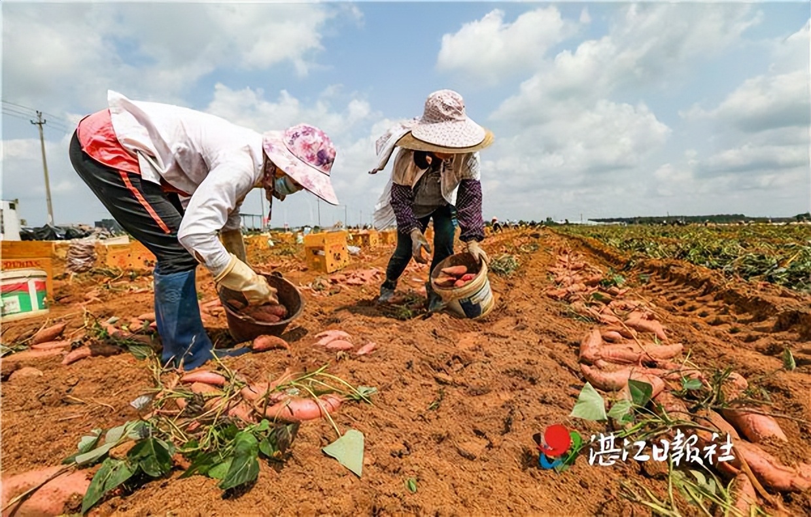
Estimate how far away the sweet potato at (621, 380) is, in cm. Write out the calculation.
Edge pixels: (582, 374), (665, 384)
Physical size ~ 37.3 cm
Apparent size = sqrt((665 - 582)**2 + (384 - 374)**2) = 84 px
Focal length ~ 420 px
Distance = focal length * physical size / apparent size = 420 * 37.3 / 84 = 186.5 cm
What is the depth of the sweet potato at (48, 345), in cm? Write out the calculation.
Edge pixels: (31, 347), (71, 343)
Physical size ~ 22.6 cm
Apparent size = sqrt((71 - 31)**2 + (347 - 343)**2) = 40 px
Distance = focal length * physical size / apparent size = 420 * 22.6 / 40 = 237.3 cm
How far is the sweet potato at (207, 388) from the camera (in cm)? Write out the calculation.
Edge pixels: (190, 386), (221, 393)
Physical size ~ 12.7 cm
Apparent size = sqrt((221 - 190)**2 + (393 - 386)**2) = 32 px
Distance = focal length * physical size / apparent size = 420 * 12.7 / 32 = 166.7 cm
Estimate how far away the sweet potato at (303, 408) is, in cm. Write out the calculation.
Edge pixels: (265, 413), (340, 405)
Physical size ~ 26.8 cm
Apparent size = sqrt((340 - 265)**2 + (413 - 405)**2) = 75 px
Distance = focal length * physical size / apparent size = 420 * 26.8 / 75 = 150.1 cm
